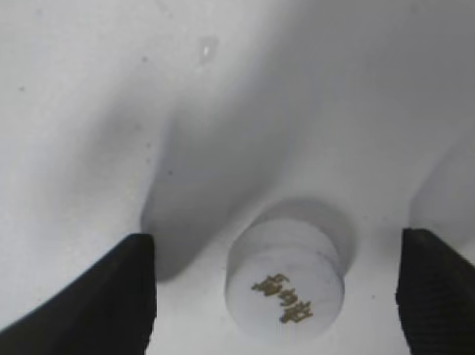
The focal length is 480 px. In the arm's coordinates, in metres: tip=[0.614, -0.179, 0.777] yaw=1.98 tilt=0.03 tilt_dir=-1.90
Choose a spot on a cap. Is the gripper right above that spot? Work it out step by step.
Cap: at (286, 282)
Going straight down, the gripper lands at: (279, 267)
Offset right in the image ≈ 0.002 m
Offset up in the image ≈ 0.007 m, after correcting for the viewing angle (in raw pixels, the point is below the landing spot)
Image right, in the arm's axes = (cos(yaw), sin(yaw)) = (cos(1.98), sin(1.98)) = (-0.398, 0.917)
Image up, in the arm's axes = (-sin(yaw), cos(yaw)) = (-0.917, -0.398)
Move = offset right · image right + offset up · image up = 0.002 · (-0.398, 0.917) + 0.007 · (-0.917, -0.398) = (-0.007, -0.001) m
New position = tip + move = (0.614, -0.179) + (-0.007, -0.001) = (0.607, -0.180) m
Length of the move = √((-0.007)² + (-0.001)²) = 0.007 m
Lined up (within 0.02 m)? 0.007 < 0.02, so yes
